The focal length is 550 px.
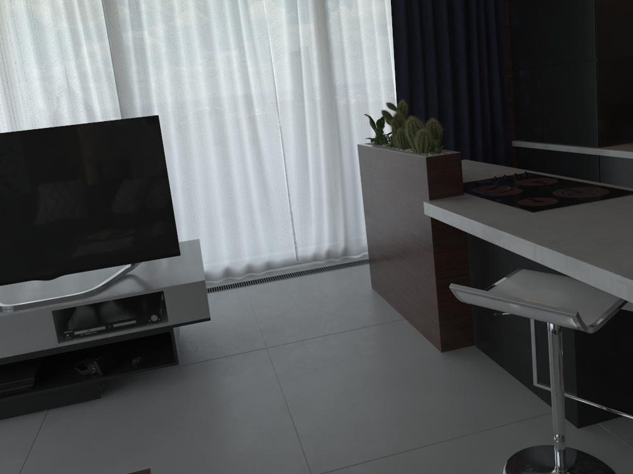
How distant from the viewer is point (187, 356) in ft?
9.96

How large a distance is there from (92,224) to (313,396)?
131 centimetres

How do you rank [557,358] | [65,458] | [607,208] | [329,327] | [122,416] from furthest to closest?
[329,327] → [122,416] → [65,458] → [607,208] → [557,358]

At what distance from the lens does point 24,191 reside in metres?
2.54

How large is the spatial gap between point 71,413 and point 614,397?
7.48ft

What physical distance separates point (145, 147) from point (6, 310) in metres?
0.96

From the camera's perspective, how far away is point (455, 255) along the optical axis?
2653mm

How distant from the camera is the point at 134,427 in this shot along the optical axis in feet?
7.96

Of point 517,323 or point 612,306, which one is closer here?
point 612,306

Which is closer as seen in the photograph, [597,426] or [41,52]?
[597,426]

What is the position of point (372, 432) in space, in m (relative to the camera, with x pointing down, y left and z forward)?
(0.75, -0.22, 2.20)

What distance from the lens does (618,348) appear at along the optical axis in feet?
6.72

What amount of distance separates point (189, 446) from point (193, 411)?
0.26 meters

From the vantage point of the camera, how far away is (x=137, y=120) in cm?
259

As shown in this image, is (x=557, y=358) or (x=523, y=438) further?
(x=523, y=438)

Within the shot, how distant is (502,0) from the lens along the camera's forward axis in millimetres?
4207

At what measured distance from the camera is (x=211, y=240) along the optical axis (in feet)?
13.5

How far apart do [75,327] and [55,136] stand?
34.7 inches

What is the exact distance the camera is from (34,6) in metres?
3.51

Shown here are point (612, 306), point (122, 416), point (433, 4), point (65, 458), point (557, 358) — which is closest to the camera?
point (612, 306)

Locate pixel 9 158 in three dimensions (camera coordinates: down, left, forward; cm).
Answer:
(-36, 140, 250)

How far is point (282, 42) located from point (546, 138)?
2.07 m

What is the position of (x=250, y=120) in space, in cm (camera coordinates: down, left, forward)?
(-85, 48, 398)
